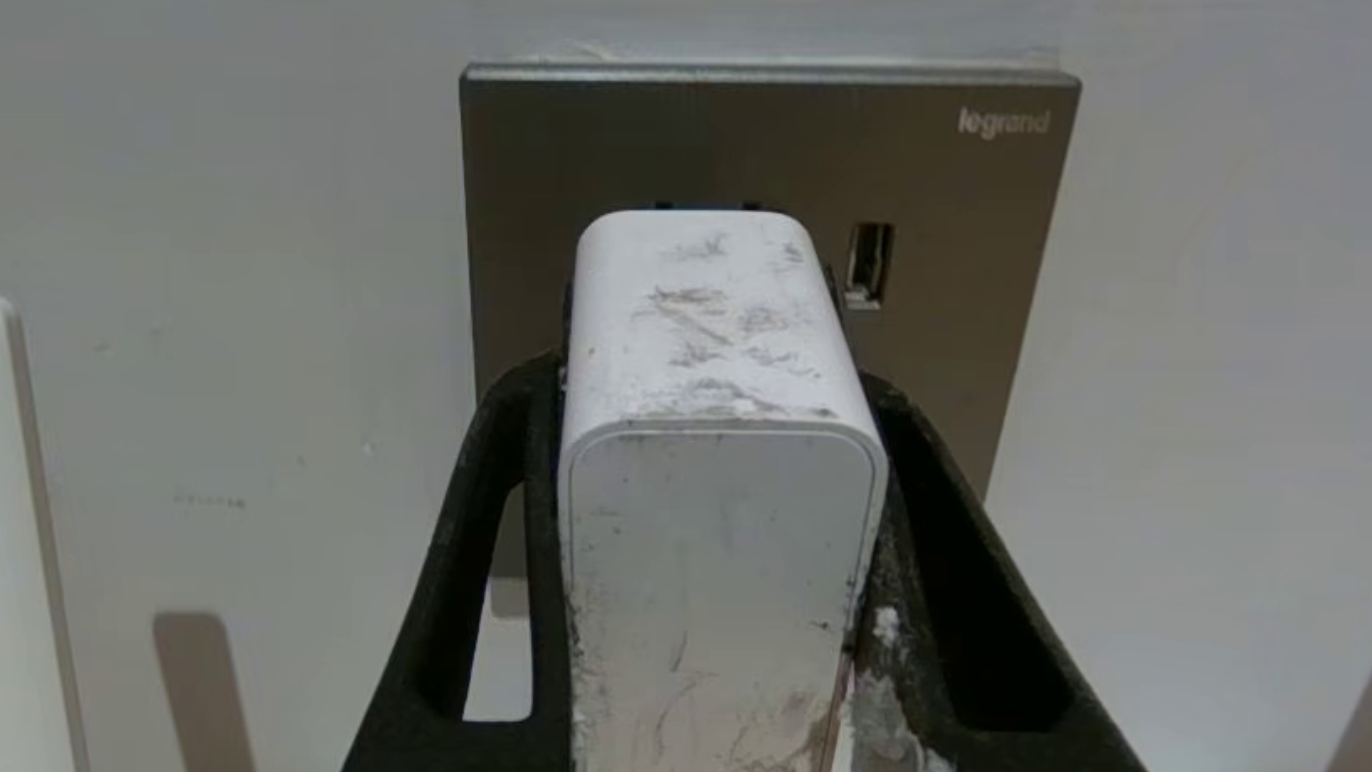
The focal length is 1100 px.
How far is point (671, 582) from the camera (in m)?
0.104
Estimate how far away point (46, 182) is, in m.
0.170
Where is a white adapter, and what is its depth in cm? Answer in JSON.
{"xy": [725, 456], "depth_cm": 9.6}
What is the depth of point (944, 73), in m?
0.156
